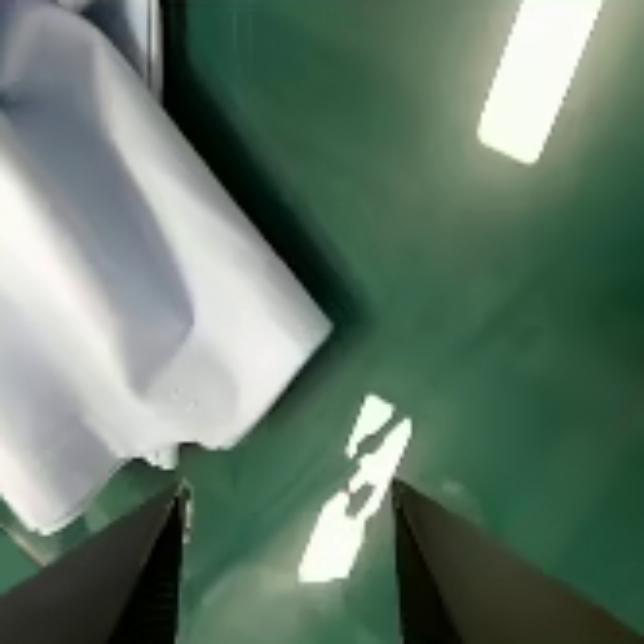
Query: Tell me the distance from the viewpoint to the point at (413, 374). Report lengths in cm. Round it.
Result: Approx. 22 cm.
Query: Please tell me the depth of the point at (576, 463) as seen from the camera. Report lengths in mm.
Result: Approx. 208 mm.
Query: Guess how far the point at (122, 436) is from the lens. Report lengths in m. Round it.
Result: Approx. 0.26 m.
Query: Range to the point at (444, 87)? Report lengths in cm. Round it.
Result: Approx. 19 cm.
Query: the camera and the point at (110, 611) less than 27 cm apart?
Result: Yes.
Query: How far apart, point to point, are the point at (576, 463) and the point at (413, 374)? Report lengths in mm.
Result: Approx. 43 mm.
